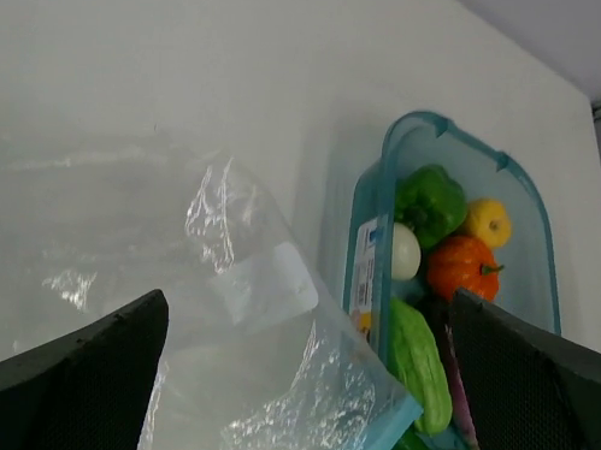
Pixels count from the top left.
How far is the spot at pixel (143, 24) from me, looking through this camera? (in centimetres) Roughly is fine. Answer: Maybe 40 cm.
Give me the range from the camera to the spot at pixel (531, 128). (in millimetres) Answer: I'd estimate 738 mm.
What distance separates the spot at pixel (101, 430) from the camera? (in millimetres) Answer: Close to 103 mm.
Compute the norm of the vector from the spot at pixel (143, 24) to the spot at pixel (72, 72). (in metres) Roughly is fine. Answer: Somewhere around 0.08 m.
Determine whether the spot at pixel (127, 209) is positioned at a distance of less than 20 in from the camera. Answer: Yep.
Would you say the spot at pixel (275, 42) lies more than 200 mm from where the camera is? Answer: Yep.
